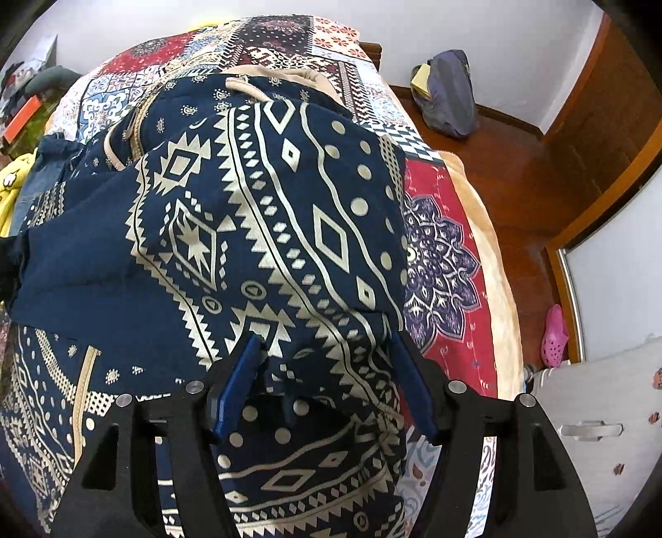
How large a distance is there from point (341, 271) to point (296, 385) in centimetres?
5.2

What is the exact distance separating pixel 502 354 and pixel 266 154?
0.190 metres

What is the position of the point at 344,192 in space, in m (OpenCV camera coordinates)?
(0.009, -0.035, 0.108)

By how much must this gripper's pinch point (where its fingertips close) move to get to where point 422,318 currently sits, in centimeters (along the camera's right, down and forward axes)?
(5.4, -1.2, 0.4)

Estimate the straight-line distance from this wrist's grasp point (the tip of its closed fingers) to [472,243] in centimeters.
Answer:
13.2

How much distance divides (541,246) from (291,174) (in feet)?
3.856

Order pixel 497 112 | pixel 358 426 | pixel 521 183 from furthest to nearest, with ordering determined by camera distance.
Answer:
pixel 497 112
pixel 521 183
pixel 358 426

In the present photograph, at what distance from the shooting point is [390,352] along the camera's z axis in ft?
0.338

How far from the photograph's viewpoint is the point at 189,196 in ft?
0.339

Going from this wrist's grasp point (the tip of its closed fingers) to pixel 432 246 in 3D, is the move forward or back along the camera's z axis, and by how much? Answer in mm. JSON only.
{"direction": "forward", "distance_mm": 28}

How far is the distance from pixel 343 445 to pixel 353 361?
0.047 meters

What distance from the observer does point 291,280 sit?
102mm

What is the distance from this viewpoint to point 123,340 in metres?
0.115

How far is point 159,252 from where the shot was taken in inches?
4.28

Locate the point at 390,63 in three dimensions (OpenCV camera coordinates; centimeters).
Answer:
(34.2, -106.5, 94.1)

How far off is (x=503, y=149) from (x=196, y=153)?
4.984ft

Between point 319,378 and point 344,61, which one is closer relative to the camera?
point 319,378

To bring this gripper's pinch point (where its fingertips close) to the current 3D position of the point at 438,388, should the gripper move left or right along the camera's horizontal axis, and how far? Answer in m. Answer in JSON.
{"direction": "right", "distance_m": 0.037}

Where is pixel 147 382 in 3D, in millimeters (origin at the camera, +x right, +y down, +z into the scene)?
(-100, 62, 111)

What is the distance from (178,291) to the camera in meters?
0.117

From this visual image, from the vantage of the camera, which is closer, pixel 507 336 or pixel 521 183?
pixel 507 336

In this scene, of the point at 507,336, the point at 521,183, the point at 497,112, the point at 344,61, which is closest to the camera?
the point at 507,336

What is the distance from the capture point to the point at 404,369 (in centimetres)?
8.9

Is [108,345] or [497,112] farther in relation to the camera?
[497,112]

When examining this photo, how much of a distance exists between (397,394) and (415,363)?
0.093 feet

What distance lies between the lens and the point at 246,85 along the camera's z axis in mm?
114

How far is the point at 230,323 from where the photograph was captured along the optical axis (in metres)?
0.114
